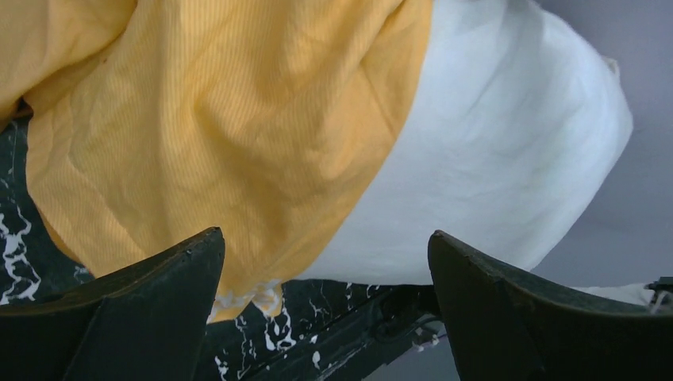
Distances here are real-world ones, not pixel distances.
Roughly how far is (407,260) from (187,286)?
248 mm

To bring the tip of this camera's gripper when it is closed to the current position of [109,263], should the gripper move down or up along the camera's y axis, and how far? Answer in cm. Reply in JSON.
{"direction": "down", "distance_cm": 3.3}

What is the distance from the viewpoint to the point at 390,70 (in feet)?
0.674

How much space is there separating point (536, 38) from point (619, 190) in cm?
46.3

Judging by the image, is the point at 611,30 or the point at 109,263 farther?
the point at 611,30

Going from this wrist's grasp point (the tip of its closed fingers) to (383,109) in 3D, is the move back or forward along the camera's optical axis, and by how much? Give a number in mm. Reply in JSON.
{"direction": "forward", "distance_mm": 65}

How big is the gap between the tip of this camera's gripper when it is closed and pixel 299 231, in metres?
0.075

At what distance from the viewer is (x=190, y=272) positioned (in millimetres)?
114

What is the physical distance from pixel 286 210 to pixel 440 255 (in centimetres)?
11.2

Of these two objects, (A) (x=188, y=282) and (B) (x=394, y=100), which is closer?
(A) (x=188, y=282)

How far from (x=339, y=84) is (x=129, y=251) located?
18.6cm

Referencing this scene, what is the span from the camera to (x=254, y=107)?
7.96 inches

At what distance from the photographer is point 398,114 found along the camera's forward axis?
214 mm

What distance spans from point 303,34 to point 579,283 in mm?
761

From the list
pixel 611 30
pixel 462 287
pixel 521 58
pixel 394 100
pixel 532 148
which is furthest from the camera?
pixel 611 30

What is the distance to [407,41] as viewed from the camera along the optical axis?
0.199 m

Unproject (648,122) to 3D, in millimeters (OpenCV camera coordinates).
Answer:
(478, -107, 510)

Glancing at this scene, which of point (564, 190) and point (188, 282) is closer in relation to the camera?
point (188, 282)

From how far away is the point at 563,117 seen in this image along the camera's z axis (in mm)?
301

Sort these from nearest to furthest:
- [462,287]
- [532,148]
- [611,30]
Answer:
[462,287] < [532,148] < [611,30]

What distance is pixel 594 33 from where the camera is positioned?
1.720 feet

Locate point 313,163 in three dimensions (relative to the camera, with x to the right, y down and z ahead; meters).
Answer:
(-0.010, -0.018, 0.198)

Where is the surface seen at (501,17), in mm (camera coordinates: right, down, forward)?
(125, -130, 249)

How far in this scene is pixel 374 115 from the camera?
21.3cm

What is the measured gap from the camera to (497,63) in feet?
0.843

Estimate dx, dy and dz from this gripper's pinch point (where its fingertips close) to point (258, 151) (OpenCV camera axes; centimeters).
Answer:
(-4.0, -4.3, 5.3)

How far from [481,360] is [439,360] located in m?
0.642
